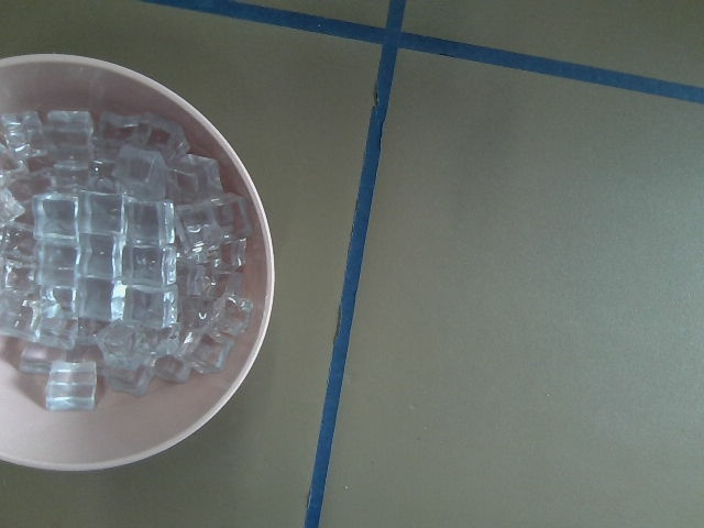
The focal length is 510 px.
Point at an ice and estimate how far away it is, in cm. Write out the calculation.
Pixel: (72, 382)
Opposite edges: (71, 363), (71, 408)
Apparent size = 408 − 363 = 45 px
Actual size ≈ 2.6 cm
Depth = focal length × actual size / apparent size = 510 × 2.6 / 45 = 29.5 cm
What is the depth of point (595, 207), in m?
0.349
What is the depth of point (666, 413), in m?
0.368
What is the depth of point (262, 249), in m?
0.254
